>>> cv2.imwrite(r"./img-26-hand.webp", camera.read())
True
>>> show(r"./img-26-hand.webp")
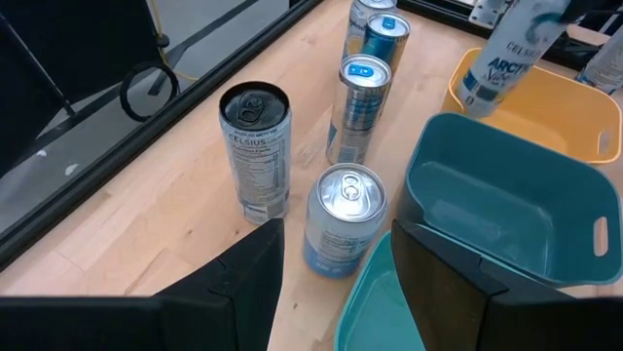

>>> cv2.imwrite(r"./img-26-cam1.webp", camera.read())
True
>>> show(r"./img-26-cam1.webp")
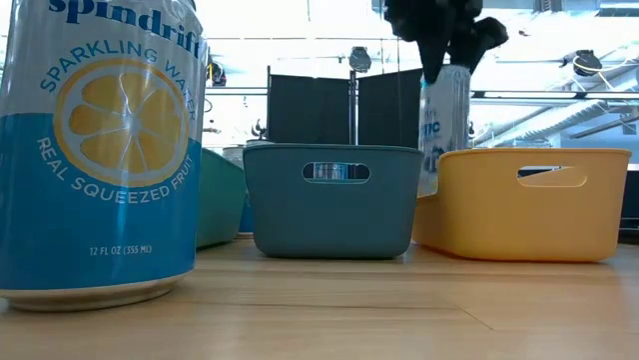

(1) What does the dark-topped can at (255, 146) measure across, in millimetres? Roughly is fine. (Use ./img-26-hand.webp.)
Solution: 51 millimeters
